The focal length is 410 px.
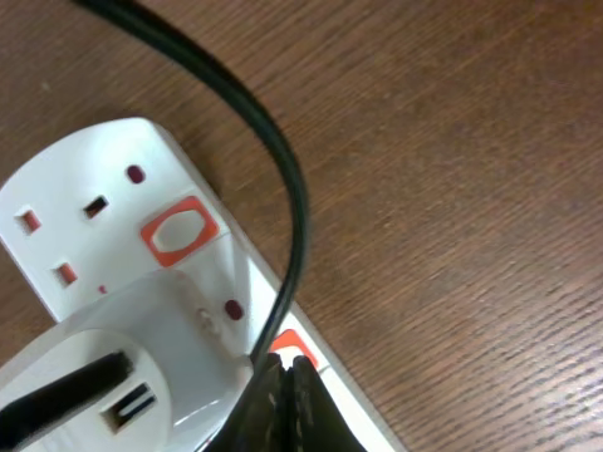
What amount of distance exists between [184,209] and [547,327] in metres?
0.133

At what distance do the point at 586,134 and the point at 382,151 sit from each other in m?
0.071

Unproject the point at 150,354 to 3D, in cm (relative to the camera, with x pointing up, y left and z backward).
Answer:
(-3.1, 3.7, -9.8)

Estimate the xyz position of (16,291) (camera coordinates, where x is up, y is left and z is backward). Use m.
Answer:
(-0.028, 0.119, -0.167)

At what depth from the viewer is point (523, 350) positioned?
0.146 m

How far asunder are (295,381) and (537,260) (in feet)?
0.362

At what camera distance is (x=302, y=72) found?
0.510ft

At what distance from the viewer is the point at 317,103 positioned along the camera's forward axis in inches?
6.09

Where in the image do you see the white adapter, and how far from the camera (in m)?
[181,345], 0.102 m

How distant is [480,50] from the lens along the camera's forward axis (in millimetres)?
149

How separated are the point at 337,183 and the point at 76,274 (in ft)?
0.317

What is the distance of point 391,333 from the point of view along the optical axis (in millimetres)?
150

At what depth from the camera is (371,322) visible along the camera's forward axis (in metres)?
0.151

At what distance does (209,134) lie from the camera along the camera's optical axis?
0.157 metres

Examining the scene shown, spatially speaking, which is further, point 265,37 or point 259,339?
point 265,37

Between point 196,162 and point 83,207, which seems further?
point 196,162

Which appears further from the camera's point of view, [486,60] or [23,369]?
[486,60]

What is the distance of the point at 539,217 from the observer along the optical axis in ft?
0.480

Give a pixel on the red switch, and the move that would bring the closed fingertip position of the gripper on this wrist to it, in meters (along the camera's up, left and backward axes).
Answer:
(293,340), offset (-0.003, 0.000, -0.040)
